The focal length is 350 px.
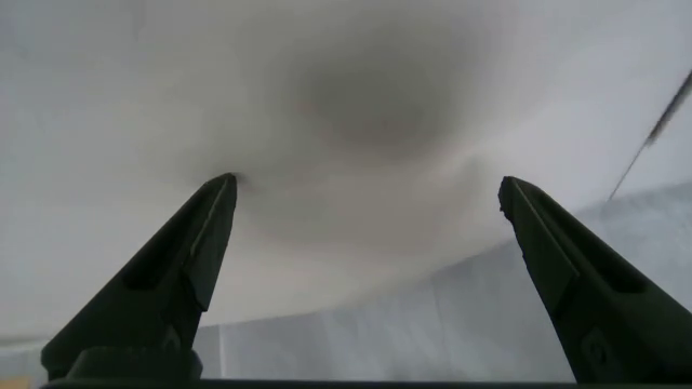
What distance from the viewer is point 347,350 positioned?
0.691 metres

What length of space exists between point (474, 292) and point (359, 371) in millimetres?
272

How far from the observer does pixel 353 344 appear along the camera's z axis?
68.7 cm

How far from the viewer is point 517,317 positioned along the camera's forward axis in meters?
0.547

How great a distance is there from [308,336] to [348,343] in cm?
9.7

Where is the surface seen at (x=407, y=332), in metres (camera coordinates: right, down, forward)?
(0.113, 0.249, 0.633)

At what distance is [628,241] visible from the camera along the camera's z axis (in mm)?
488

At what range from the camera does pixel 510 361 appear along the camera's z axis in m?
0.545

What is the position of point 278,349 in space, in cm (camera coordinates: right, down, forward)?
(-14.6, 34.4, 77.8)

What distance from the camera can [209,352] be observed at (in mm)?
778

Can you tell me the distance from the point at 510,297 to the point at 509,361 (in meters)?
0.098

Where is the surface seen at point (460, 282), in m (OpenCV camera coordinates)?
(0.196, 0.150, 0.596)

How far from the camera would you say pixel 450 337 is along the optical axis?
0.595 meters

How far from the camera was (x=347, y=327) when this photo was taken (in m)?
0.695

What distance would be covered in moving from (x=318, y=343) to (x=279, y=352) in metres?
0.111

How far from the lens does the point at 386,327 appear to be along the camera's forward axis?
25.77 inches
